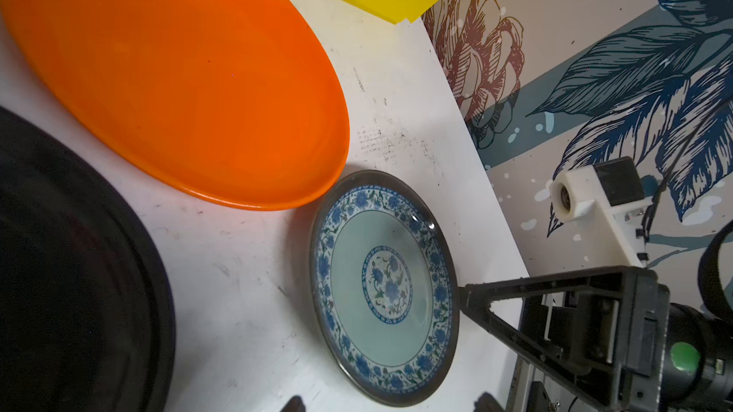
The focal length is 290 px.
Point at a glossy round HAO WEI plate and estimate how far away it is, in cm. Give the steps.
Pixel: (196, 75)
Edges: (58, 98), (343, 98)
Size in the image = 343 - 58 = 285 px
Real size ~ 14.8 cm
Depth = focal length * real size / size in the image = 290 * 14.8 / 285 = 15.1 cm
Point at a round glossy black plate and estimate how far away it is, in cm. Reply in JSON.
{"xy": [75, 318], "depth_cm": 9.3}
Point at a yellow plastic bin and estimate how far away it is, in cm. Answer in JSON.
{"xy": [406, 7], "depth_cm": 31.6}
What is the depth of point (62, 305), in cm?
9.3
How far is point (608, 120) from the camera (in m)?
0.40
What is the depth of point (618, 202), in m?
0.19
